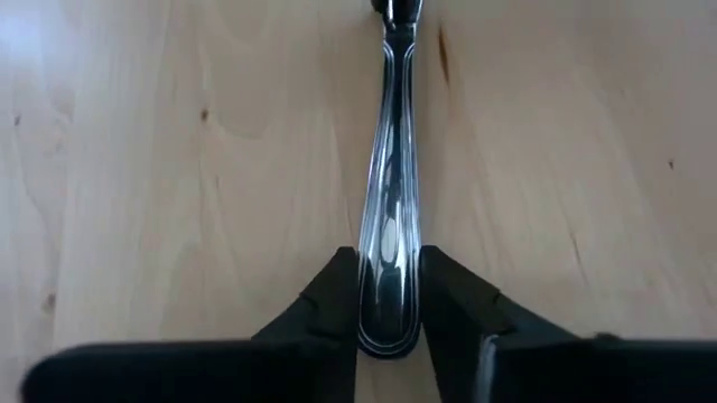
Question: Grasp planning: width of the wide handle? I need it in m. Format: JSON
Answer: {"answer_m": 0.013}

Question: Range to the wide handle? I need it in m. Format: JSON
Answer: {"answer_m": 0.092}

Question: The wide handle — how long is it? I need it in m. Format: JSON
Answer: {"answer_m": 0.089}

